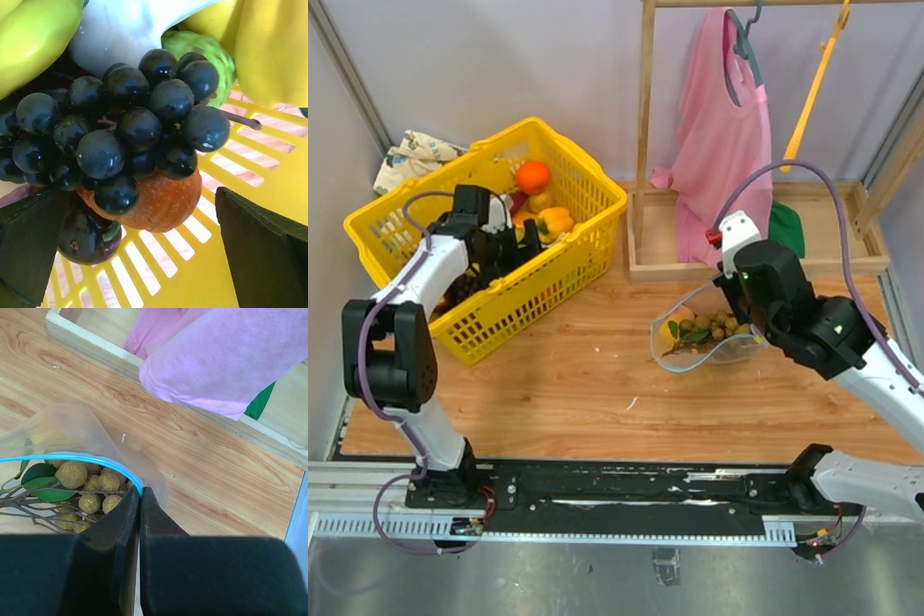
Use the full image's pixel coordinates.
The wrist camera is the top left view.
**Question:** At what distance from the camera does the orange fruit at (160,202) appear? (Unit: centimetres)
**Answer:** I'd estimate 12.4 centimeters.

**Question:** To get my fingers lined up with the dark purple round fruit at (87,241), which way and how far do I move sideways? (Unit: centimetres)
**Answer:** Close to 3.5 centimeters left.

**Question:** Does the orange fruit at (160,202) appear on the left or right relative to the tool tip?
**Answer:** Right, I think.

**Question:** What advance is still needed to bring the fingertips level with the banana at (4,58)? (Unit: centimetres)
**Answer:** The banana at (4,58) is 0.6 centimeters ahead.

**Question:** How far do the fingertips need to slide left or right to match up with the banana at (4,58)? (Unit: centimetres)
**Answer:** I'd say 5.2 centimeters left.

